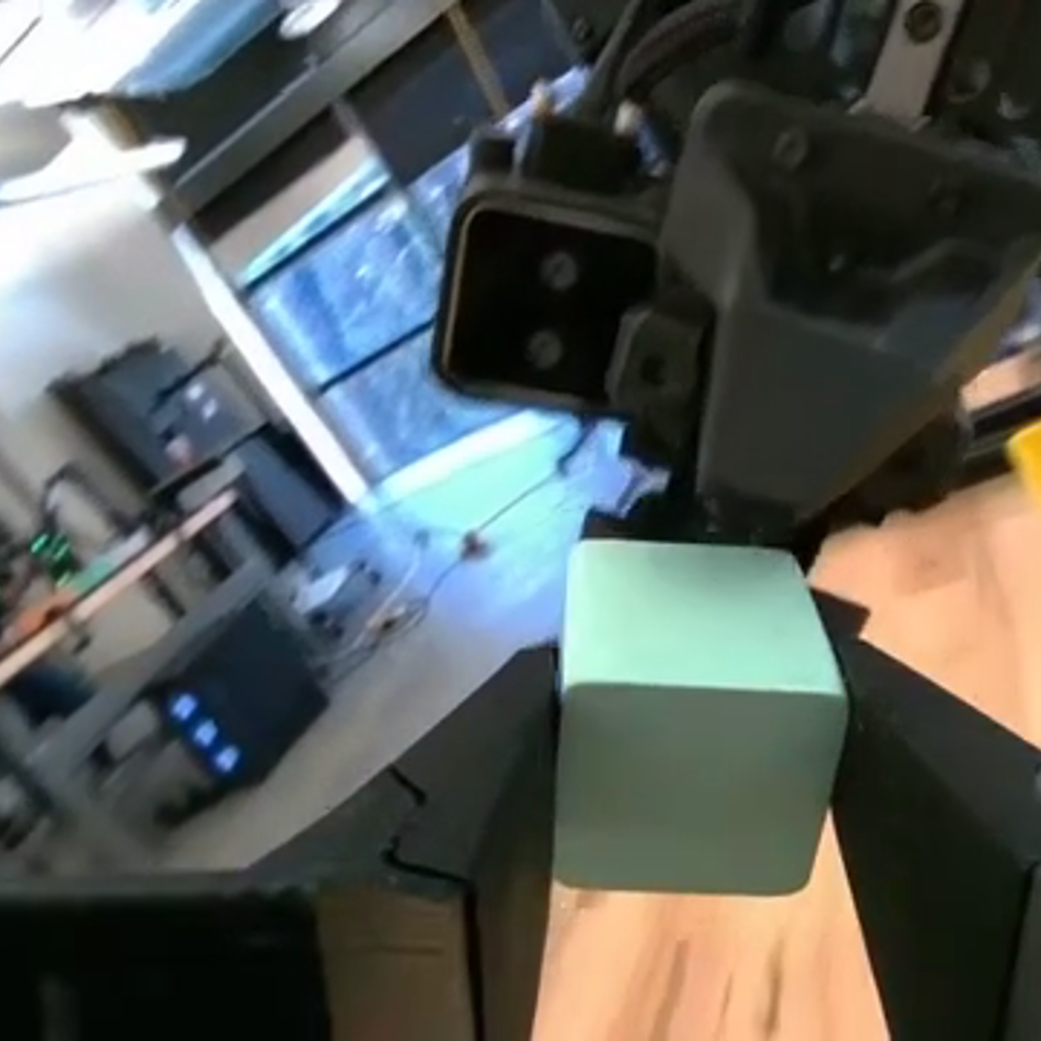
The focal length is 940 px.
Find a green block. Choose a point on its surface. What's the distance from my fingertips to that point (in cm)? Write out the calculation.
Where the fingertips would meet: at (680, 693), depth: about 11.0 cm
Green block: at (704, 724), depth: about 9.3 cm
Ahead = object depth - fingertip depth = 9.3 - 11.0 = -1.7 cm
Right of the fingertips: about 0.1 cm
Down from the fingertips: about 0.0 cm
Distance = sqrt(ahead^2 + right^2 + down^2) = sqrt((-1.7)^2 + 0.1^2 + 0.0^2) = 1.7 cm
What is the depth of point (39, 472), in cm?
406.0
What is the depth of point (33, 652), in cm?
287.9
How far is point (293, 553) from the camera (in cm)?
459.6
